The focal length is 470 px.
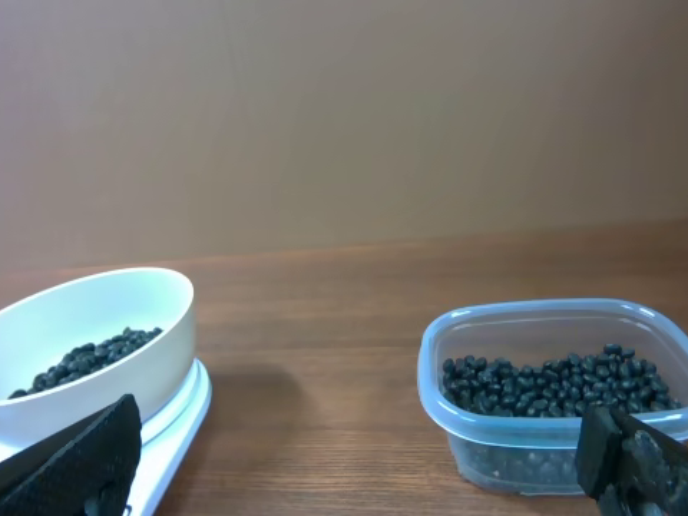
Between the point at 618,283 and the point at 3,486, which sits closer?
the point at 3,486

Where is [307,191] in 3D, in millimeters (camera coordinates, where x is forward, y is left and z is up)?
(621, 48, 88)

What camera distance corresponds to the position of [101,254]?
0.71 m

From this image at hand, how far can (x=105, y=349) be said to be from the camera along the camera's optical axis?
0.37 m

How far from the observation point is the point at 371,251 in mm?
618

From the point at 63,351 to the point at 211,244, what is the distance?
0.30m

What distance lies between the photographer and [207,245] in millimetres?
679

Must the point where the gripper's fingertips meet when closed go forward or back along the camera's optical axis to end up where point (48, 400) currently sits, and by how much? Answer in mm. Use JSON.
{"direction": "forward", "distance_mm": 173}

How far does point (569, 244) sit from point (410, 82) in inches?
10.75

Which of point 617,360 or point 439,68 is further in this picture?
point 439,68

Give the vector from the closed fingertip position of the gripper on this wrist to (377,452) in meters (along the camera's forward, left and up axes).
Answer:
(0.227, -0.019, -0.100)

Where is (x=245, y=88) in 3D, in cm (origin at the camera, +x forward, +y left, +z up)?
(57.1, 11.9, 20.7)

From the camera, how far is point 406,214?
2.024 feet

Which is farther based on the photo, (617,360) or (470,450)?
(617,360)

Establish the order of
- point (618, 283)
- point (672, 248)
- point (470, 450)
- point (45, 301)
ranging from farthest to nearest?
1. point (672, 248)
2. point (618, 283)
3. point (45, 301)
4. point (470, 450)

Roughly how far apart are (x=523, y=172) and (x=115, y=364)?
493mm

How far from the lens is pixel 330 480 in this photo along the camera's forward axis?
0.31 m

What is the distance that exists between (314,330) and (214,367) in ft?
0.33

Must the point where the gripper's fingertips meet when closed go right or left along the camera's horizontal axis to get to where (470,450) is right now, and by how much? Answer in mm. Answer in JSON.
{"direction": "right", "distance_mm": 68}

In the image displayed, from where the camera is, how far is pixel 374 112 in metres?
0.56

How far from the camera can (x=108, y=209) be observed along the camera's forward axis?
0.67 m

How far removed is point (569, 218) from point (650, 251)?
106 mm

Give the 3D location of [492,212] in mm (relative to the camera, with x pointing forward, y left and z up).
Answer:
(600, -195, 59)

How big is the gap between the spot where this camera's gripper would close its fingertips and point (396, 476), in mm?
235

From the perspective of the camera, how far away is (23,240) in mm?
717

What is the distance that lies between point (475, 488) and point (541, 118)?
0.43 metres

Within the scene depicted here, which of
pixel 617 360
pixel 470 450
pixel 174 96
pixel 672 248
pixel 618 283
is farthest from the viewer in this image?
pixel 174 96
